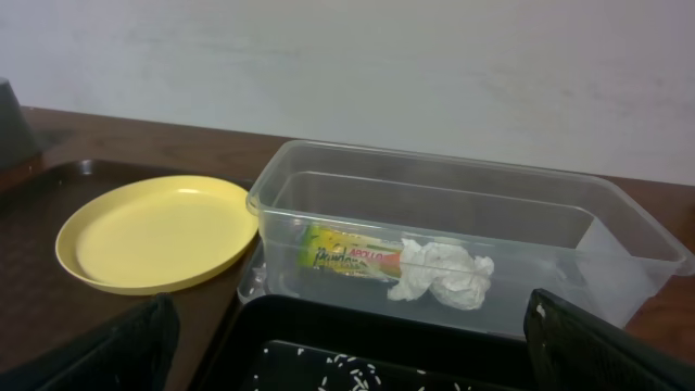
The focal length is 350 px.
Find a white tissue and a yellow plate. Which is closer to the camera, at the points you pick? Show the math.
White tissue: pixel (440, 269), depth ≈ 26.0 cm
Yellow plate: pixel (160, 234), depth ≈ 36.4 cm
Compare the depths: 26.0 < 36.4
Answer: white tissue
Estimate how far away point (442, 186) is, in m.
0.36
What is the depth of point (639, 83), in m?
0.52
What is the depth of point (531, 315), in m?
0.09
